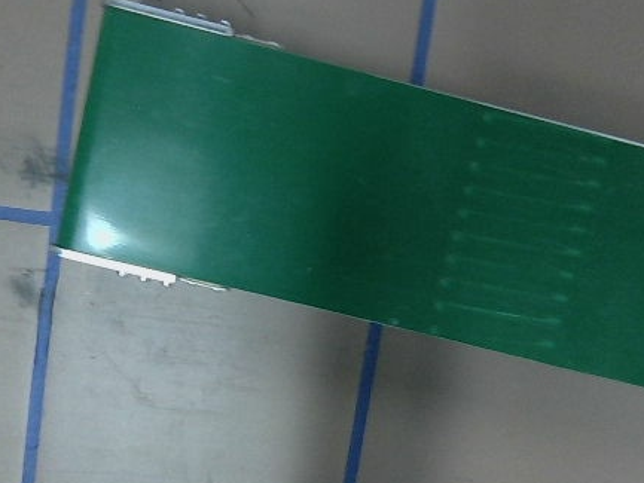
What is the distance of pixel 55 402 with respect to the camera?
0.50 meters

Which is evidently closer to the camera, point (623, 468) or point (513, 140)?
point (513, 140)

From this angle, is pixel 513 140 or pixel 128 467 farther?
pixel 128 467

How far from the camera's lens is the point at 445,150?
1.439 ft

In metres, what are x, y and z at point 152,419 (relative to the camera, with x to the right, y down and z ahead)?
(-0.127, 0.134, 0.506)

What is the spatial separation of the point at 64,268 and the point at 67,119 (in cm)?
10.7

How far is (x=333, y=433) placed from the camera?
0.52 metres

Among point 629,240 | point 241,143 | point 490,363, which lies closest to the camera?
point 241,143

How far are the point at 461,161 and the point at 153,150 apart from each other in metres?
0.19

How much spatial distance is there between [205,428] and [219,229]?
17.2cm

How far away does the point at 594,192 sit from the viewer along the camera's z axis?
451 mm

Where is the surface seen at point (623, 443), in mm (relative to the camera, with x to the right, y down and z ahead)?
(232, 156, 539)

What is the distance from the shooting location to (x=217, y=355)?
50.6cm

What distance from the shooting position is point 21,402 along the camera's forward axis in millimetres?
496

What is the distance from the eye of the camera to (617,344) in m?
0.46

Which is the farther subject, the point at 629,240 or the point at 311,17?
the point at 311,17

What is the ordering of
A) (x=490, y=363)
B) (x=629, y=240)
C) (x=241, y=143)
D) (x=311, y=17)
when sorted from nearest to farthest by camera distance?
(x=241, y=143) → (x=629, y=240) → (x=311, y=17) → (x=490, y=363)

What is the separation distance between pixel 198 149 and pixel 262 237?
0.07 metres

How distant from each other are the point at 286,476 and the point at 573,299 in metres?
0.24

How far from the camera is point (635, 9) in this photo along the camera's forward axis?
0.51 m

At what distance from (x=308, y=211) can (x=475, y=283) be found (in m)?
0.12

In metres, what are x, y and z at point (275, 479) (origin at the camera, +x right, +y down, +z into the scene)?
(-0.035, 0.182, 0.518)

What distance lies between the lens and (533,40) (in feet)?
1.66
